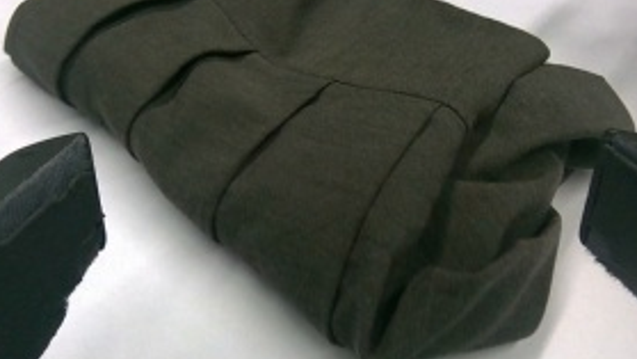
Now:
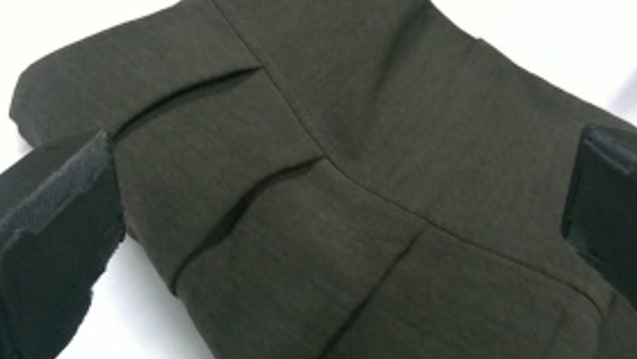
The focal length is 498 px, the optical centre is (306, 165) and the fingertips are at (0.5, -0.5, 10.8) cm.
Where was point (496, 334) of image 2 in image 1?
[375, 134]
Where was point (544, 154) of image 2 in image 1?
[444, 49]
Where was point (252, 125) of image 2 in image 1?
[195, 26]
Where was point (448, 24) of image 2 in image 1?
out of view
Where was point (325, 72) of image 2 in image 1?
out of view
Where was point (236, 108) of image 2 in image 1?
[184, 19]
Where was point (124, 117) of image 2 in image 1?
[92, 22]
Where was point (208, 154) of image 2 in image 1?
[158, 45]
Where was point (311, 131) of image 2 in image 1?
[245, 34]
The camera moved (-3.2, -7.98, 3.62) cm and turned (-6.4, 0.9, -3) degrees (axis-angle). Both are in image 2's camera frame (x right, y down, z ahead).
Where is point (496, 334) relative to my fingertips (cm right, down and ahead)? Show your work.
In image 1: (375, 134)
Lens distortion: small
Without the rotation = (375, 134) rotated by (6.4, -0.9, 3) degrees = (371, 81)
Parallax in y = 81 - 334 = -253 px
Pixels from centre = 81 - 165 = -84 px
Depth = (focal length * move down - pixels from centre * move ahead) / parallax = (498 * (-7.98) - (-84) * 3.62) / (-253) = (-3974.04 - (-304.08)) / (-253) = -3669.96 / (-253) = 14.5 cm
Right of the camera = (x - centre x) * depth / focal length = (496 - 306) * 14.5 / 498 = 5.5 cm
Down from the camera = (y - centre y) * depth / focal length = (334 - 165) * 14.5 / 498 = 4.9 cm
From the fingertips = (right, down, depth) - fingertips = (5.5, 4.9, 14.5) - (0.5, -0.5, 10.8) = (5.0, 5.4, 3.7) cm
Would the fingertips close on that exact spot? no
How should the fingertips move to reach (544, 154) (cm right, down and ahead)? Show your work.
In image 1: (444, 49)
Lens distortion: small
Without the rotation = (444, 49) rotated by (6.4, -0.9, 3) degrees = (447, -3)
Parallax in y = -3 - 154 = -157 px
Pixels from centre = -3 - 165 = -168 px
Depth = (focal length * move down - pixels from centre * move ahead) / parallax = (498 * (-7.98) - (-168) * 3.62) / (-157) = (-3974.04 - (-608.16)) / (-157) = -3365.88 / (-157) = 21.4 cm
Right of the camera = (x - centre x) * depth / focal length = (544 - 306) * 21.4 / 498 = 10.2 cm
Down from the camera = (y - centre y) * depth / focal length = (154 - 165) * 21.4 / 498 = -0.5 cm
From the fingertips = (right, down, depth) - fingertips = (10.2, -0.5, 21.4) - (0.5, -0.5, 10.8) = (9.7, 0.0, 10.6) cm
Would the fingertips close on that exact spot? no
